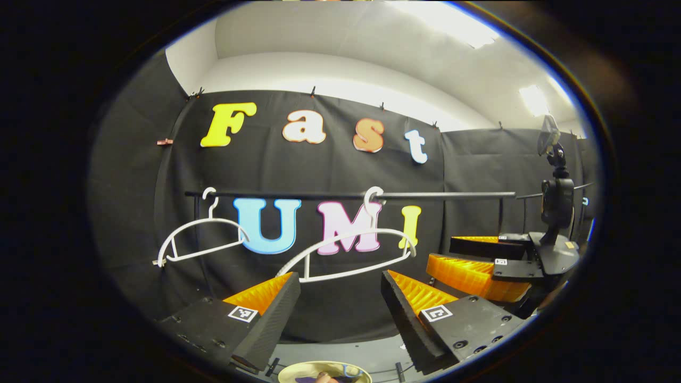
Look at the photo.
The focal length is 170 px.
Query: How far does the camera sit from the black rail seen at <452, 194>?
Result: Looks like 29.2 cm.
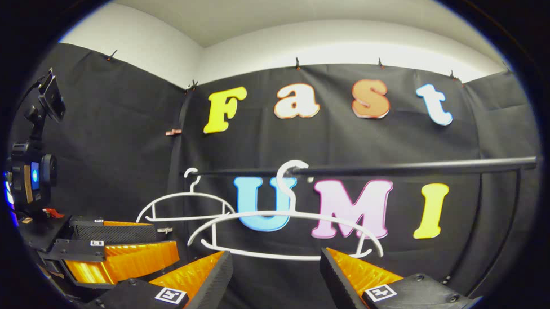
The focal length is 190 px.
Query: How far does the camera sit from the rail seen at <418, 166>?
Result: Looks like 15.9 cm.
